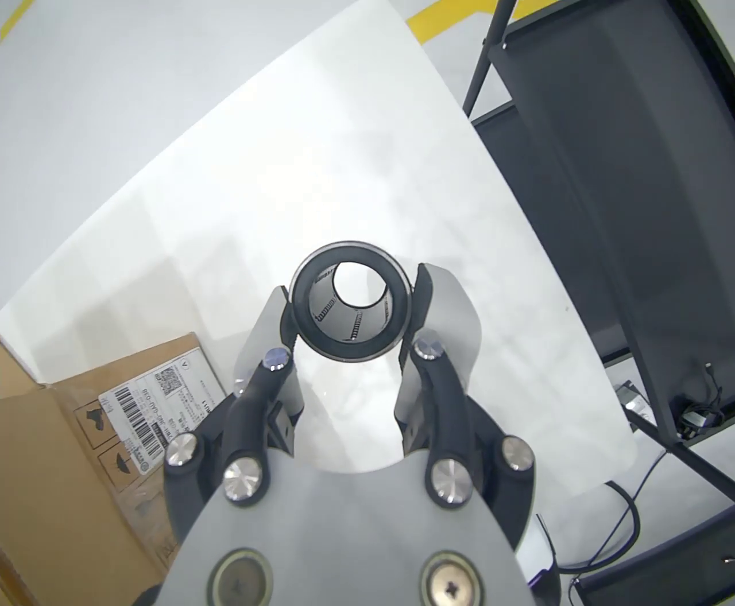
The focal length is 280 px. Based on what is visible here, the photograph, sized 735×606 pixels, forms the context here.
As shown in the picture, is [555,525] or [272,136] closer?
[272,136]

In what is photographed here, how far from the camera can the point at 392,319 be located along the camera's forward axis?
0.11 meters

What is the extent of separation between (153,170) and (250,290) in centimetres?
19.0

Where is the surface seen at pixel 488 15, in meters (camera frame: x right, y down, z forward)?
(0.437, -0.915, 0.817)

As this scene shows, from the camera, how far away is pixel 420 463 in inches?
2.36

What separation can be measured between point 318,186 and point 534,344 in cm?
28.2

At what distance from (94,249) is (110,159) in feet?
3.90

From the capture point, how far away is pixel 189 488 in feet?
0.20

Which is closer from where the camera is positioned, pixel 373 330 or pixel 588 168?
pixel 373 330

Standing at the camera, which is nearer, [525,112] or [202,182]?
[202,182]

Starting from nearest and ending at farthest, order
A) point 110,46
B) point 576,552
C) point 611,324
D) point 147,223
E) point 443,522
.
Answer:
1. point 443,522
2. point 147,223
3. point 611,324
4. point 576,552
5. point 110,46

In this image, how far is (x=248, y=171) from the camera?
11.98 inches

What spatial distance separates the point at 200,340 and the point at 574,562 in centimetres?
150.6

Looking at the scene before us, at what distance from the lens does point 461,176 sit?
27.0 centimetres

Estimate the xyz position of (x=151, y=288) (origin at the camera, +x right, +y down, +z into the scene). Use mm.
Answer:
(-259, -5, 341)

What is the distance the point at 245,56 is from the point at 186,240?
1.08m

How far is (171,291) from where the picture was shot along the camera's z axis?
1.106ft

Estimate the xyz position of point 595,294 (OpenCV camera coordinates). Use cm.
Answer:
(66.6, 0.5, 72.2)

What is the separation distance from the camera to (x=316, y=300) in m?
0.12

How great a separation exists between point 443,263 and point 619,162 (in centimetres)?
42.8

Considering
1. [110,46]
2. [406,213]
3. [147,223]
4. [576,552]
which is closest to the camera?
[406,213]

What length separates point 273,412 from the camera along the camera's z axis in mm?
81

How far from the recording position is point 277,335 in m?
0.10
